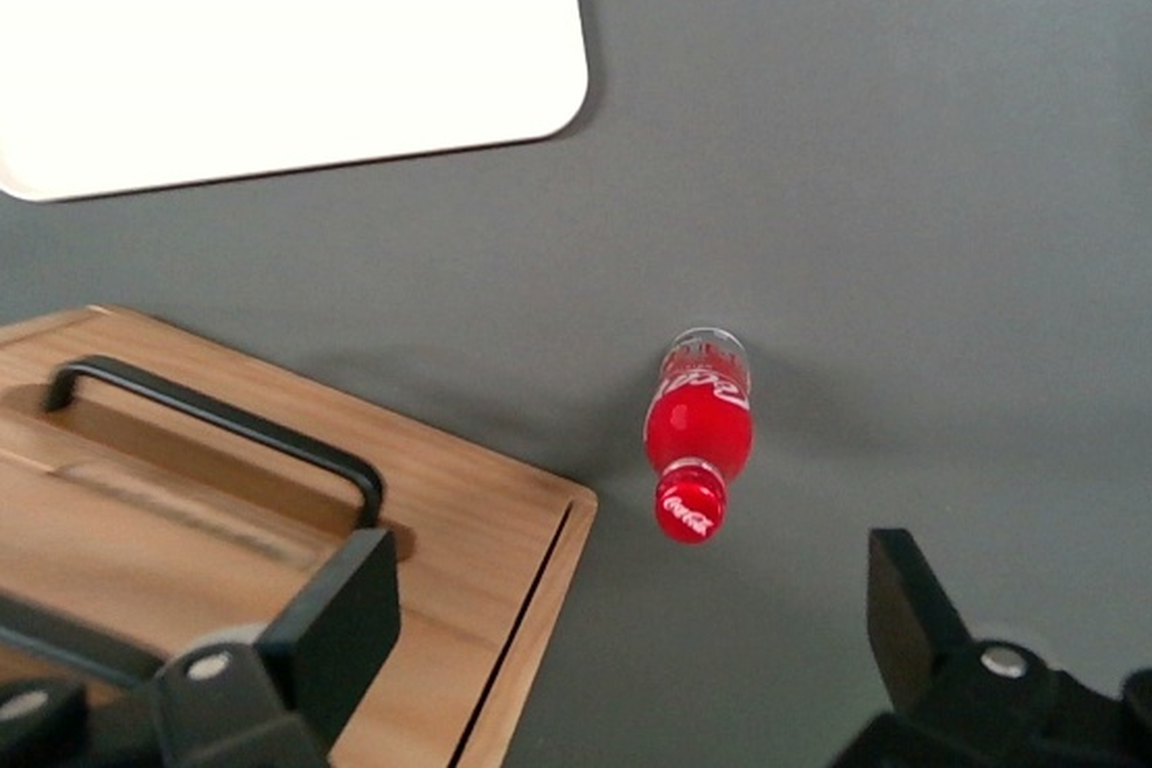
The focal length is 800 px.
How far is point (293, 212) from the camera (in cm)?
47.1
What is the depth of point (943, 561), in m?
0.493
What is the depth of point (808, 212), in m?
0.458
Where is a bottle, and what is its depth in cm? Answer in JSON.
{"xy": [698, 420], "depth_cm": 34.8}
